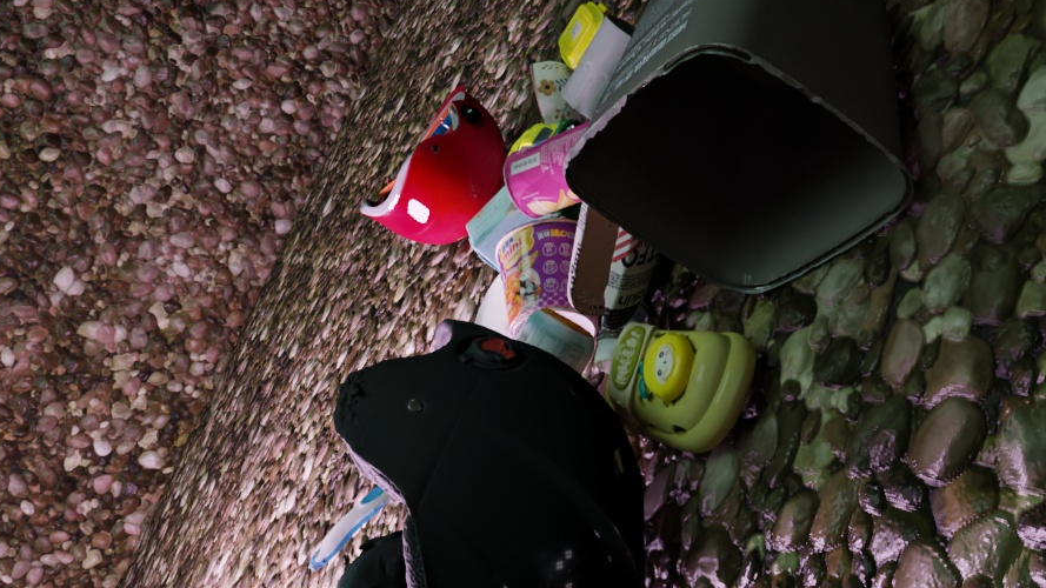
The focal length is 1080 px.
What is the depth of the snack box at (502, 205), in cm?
122.4
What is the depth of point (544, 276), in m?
1.00
